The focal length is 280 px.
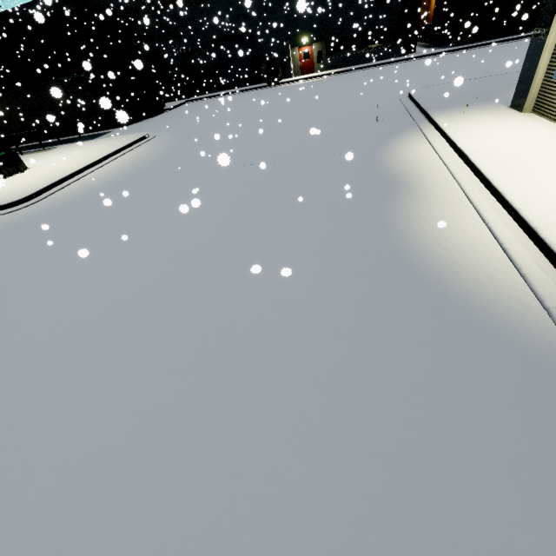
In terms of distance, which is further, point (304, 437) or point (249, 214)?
point (249, 214)

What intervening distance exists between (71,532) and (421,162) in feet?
31.3

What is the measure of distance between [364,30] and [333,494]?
35492 millimetres

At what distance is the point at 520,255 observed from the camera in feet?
13.7

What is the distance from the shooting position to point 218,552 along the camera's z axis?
2301 mm

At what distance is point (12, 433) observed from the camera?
11.4 ft

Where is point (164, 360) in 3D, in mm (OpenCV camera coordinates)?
(-1602, 1160, 3928)

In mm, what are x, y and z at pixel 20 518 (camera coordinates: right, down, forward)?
(-2537, 2366, 2738)

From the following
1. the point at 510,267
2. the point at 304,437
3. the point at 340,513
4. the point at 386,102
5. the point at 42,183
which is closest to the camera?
the point at 340,513

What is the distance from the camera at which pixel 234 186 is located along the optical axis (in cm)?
871

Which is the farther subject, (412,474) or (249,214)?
(249,214)

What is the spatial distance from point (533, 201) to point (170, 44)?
125 feet

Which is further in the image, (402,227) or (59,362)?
(402,227)

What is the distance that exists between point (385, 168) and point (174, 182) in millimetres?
7123

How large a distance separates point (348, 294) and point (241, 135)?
40.9 feet

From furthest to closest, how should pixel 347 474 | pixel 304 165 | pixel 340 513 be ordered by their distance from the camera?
pixel 304 165, pixel 347 474, pixel 340 513

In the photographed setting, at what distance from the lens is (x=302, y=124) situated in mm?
13492

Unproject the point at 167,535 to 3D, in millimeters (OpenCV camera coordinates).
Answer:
(-970, 2257, 2436)

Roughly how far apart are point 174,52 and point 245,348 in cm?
3826

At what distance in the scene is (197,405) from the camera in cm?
333

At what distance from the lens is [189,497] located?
8.61ft

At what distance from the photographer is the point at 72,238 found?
7.80 m

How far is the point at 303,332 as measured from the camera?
12.7ft
